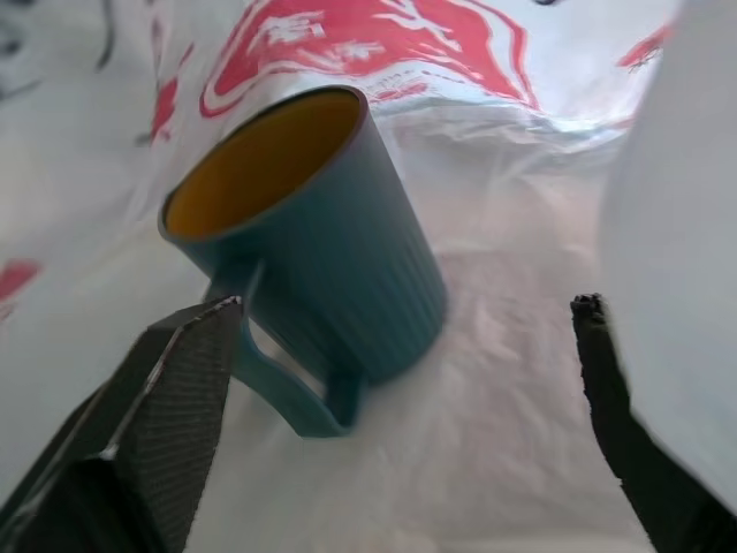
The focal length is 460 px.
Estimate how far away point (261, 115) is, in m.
0.159
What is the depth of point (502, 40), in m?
0.264
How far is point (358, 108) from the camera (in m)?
0.129
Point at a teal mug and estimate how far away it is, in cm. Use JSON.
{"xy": [295, 216], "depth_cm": 11.4}
